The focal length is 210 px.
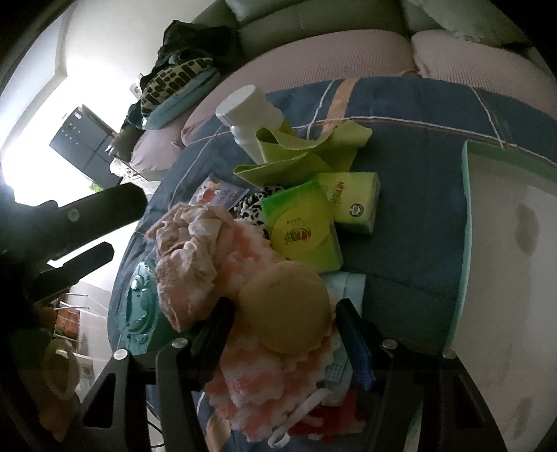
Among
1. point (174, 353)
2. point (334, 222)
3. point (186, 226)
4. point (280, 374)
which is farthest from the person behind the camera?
point (334, 222)

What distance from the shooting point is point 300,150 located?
164 mm

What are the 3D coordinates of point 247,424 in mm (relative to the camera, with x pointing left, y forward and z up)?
(19, 85, -99)

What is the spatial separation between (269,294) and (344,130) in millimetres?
169

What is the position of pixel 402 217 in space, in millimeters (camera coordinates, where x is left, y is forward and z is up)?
(-93, 145, 21)

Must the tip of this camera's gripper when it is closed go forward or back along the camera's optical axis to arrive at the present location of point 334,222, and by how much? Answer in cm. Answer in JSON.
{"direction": "forward", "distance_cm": 2.5}

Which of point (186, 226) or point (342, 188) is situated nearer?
point (186, 226)

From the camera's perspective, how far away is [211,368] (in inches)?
2.85

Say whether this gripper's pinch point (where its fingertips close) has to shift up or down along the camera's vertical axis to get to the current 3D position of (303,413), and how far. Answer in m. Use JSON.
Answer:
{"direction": "down", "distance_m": 0.051}

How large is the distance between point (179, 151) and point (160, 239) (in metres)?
0.793

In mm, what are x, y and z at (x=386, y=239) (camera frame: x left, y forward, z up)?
(-77, 146, 4)

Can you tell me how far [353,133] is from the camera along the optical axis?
17.3 cm

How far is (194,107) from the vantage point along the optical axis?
707 millimetres

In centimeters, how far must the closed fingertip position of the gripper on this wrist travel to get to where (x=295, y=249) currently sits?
3.8

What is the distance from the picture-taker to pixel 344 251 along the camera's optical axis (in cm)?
15.9

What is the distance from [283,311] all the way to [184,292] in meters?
0.050

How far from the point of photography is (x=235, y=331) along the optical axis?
0.108 meters

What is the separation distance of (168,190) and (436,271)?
15.14 inches

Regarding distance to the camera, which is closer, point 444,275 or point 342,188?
point 444,275

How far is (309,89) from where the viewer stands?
29.2cm

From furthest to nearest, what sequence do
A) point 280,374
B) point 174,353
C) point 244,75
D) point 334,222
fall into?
point 244,75 → point 334,222 → point 280,374 → point 174,353

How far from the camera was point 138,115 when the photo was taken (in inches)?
35.48

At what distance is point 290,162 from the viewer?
6.64 inches

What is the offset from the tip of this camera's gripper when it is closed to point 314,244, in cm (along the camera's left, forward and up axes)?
(-2.0, 1.1, 3.6)

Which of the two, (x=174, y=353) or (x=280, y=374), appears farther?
(x=280, y=374)

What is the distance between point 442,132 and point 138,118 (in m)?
1.452

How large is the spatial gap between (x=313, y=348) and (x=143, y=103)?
110.9cm
